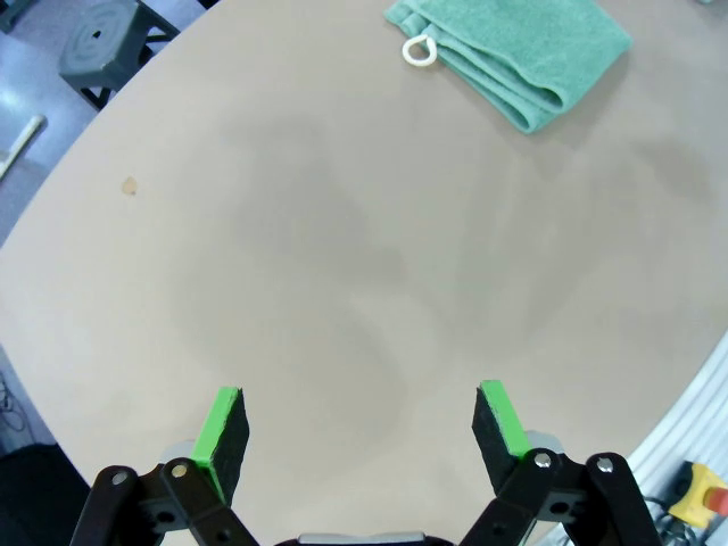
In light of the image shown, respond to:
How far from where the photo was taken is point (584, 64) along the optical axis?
0.315 metres

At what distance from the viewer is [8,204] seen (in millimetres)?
1221

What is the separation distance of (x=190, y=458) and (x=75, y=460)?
37.4cm

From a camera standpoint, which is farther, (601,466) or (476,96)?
(476,96)

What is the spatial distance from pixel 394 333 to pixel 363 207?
0.333ft

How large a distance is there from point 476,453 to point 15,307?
19.18 inches

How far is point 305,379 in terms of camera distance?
0.319m

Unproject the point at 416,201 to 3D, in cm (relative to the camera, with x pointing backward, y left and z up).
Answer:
(-32.0, -4.3, 6.1)

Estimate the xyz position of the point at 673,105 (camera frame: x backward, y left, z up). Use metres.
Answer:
(-0.310, -0.320, 0.179)

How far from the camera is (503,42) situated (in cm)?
31.9

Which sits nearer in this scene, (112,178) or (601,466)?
(601,466)

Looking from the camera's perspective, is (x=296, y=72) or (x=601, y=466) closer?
(x=601, y=466)

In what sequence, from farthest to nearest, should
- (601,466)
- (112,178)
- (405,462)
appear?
(112,178)
(405,462)
(601,466)

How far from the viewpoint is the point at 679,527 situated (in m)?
0.381

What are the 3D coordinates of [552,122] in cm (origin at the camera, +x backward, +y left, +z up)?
(-31.7, -16.6, 13.8)

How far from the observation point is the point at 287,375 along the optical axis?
1.050 feet

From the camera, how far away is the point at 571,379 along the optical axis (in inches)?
12.11

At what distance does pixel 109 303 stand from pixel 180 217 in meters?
0.106

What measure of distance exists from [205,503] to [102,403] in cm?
33.6

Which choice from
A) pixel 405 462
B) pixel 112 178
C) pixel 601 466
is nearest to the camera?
pixel 601 466

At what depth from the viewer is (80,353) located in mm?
331

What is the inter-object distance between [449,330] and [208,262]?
203 mm

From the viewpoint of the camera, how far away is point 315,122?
1.072 feet
